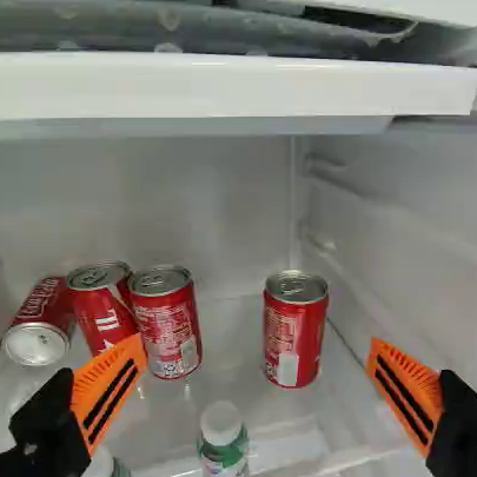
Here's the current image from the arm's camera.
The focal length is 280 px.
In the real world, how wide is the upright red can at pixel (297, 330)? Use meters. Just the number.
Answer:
0.054
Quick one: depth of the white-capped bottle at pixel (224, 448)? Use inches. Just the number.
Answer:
10.8
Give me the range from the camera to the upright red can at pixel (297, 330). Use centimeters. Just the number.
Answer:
24.0
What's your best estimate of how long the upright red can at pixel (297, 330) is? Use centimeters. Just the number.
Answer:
11.1
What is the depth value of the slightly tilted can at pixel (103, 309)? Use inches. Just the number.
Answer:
9.9
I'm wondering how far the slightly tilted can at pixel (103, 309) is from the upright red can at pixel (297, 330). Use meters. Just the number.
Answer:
0.173
